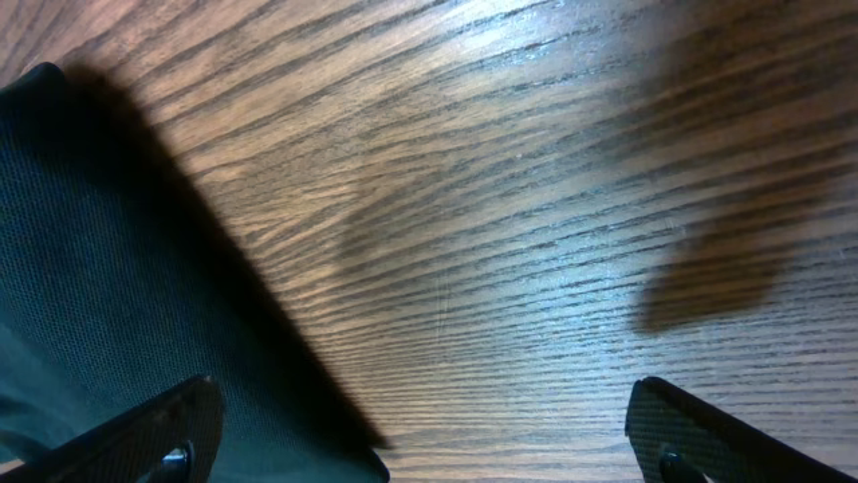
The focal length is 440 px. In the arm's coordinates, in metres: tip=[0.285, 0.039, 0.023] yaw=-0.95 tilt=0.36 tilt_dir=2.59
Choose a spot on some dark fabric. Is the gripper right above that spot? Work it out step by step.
Dark fabric: pixel (126, 321)
Where the gripper would land: (464, 305)
Gap right in the image ~ -0.102 m
Gap up in the image ~ -0.016 m
Image right, in the arm's axes = (cos(yaw), sin(yaw)) = (cos(-0.95), sin(-0.95)) = (0.582, -0.813)
Image up, in the arm's axes = (-sin(yaw), cos(yaw)) = (0.813, 0.582)
Move = gap right * image right + gap up * image up = -0.102 * (0.582, -0.813) + (-0.016) * (0.813, 0.582) = (-0.072, 0.074) m
Target = tip + move = (0.285, 0.039) + (-0.072, 0.074) = (0.213, 0.113) m
Length of the move = sqrt((-0.072)**2 + 0.074**2) = 0.103 m
Lined up (within 0.02 m)? 0.103 >= 0.02, so no
